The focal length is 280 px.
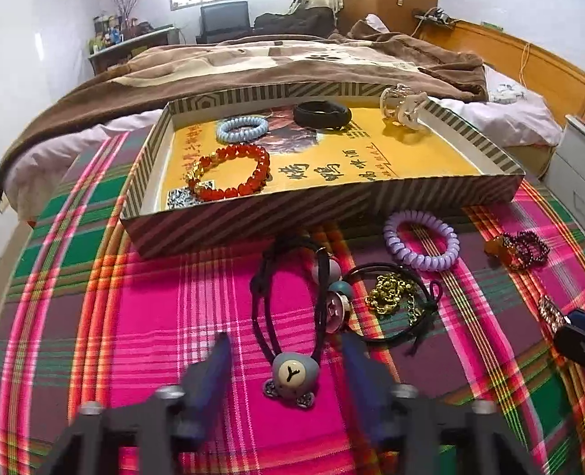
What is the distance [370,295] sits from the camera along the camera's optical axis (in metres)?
0.14

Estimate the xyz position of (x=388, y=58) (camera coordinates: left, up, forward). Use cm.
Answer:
(-49.4, 94.5, 115.8)

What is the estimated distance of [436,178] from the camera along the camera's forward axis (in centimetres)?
16.5

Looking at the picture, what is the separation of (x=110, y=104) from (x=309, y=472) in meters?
0.77

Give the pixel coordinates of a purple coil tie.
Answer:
[421, 244]

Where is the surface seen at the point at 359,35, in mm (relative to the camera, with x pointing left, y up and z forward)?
(-467, 1441, 1528)

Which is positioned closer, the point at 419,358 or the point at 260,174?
the point at 419,358

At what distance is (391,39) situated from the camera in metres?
1.31

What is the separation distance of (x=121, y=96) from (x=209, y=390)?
2.599 feet

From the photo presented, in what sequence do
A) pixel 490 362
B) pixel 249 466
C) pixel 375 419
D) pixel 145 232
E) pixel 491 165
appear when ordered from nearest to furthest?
pixel 375 419 → pixel 249 466 → pixel 490 362 → pixel 145 232 → pixel 491 165

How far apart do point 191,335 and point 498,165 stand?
30.5cm

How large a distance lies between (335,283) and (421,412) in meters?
0.08

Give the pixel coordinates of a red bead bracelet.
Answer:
(229, 172)

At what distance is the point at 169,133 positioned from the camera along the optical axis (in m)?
0.28

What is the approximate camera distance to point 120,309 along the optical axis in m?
0.14

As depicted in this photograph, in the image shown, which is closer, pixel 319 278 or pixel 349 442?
pixel 349 442

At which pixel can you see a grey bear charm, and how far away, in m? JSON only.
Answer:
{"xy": [290, 377], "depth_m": 0.099}

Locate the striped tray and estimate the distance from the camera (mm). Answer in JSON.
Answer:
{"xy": [292, 217], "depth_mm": 165}

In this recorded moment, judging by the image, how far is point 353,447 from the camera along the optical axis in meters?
0.09

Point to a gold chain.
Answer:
(391, 296)

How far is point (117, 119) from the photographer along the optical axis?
1.532 feet

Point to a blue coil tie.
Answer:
(242, 128)

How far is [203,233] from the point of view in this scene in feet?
0.51
